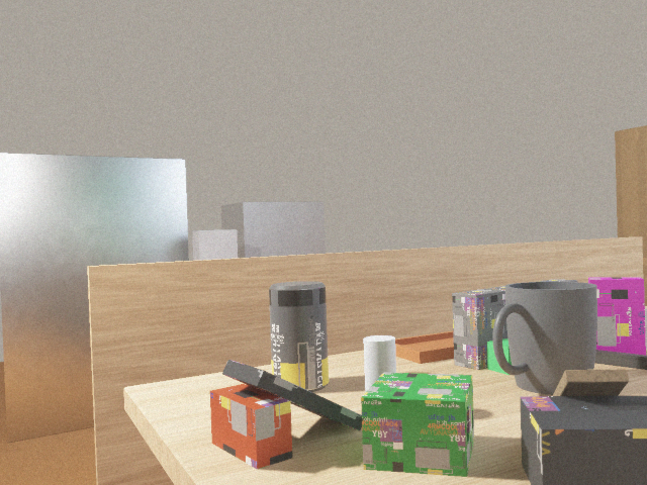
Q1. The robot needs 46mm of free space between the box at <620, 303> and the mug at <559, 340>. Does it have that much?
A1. Yes.

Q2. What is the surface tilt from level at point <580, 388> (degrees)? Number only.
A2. 36

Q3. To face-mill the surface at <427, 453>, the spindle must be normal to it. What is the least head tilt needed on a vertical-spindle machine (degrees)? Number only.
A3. 90

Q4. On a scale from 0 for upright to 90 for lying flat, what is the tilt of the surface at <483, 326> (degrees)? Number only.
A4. 0

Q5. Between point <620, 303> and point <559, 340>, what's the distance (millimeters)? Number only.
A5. 203

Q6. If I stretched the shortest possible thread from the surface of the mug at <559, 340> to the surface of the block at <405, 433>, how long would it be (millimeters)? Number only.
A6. 116

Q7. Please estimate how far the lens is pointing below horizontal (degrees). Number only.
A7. 1

